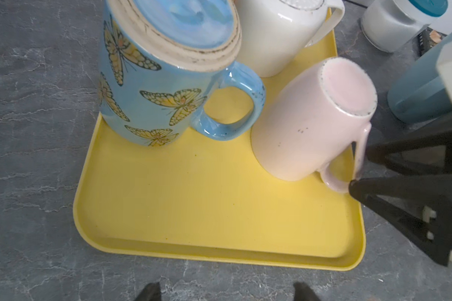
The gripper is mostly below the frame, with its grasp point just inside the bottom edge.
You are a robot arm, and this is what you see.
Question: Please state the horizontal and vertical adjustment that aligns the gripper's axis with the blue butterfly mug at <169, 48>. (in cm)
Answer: left by 2.8, up by 7.5

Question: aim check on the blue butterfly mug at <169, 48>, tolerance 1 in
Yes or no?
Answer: no

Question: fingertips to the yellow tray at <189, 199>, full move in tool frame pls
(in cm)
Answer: left by 3.2, down by 5.0, forward by 12.3

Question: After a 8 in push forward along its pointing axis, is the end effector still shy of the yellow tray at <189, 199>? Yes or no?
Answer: no

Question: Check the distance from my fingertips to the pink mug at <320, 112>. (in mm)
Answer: 142

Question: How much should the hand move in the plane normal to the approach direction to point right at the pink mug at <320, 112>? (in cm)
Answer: right by 7.3, up by 2.8

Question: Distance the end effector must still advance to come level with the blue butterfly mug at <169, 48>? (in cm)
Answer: 7.7

